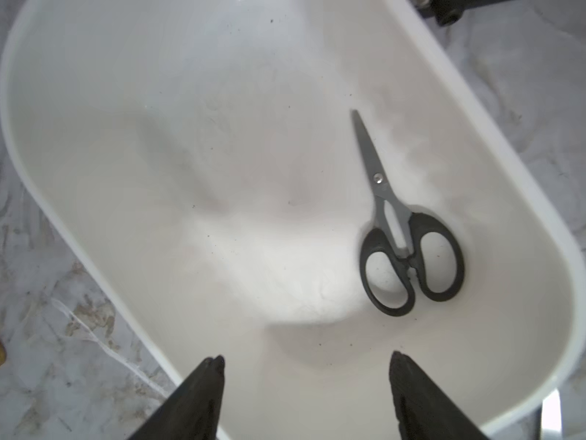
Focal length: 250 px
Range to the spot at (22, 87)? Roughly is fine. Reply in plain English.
Looks like 12cm.
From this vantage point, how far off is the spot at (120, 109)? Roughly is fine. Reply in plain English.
The camera is 16cm from the spot at (120, 109).
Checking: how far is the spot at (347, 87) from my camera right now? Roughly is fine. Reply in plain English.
14cm or so.
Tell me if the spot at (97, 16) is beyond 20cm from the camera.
nope
